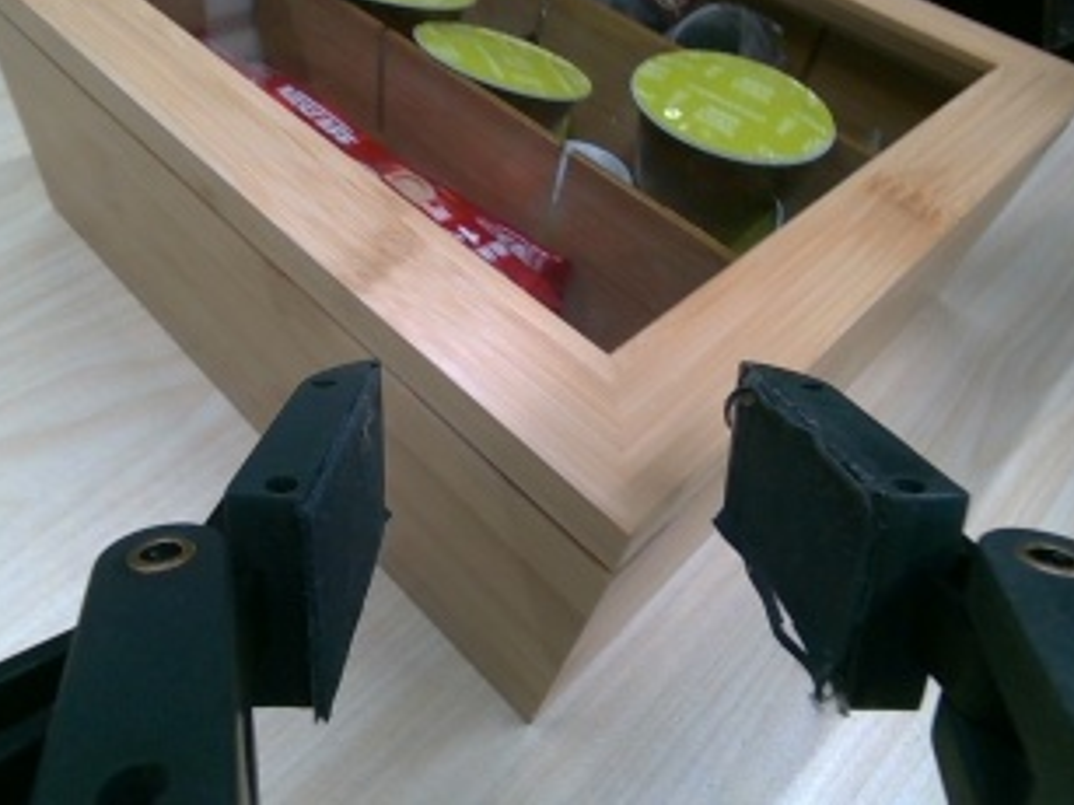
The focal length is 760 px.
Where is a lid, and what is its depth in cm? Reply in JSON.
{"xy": [722, 99], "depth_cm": 19.4}
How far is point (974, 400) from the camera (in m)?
0.254
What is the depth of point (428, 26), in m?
0.221
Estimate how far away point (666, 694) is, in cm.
17.8
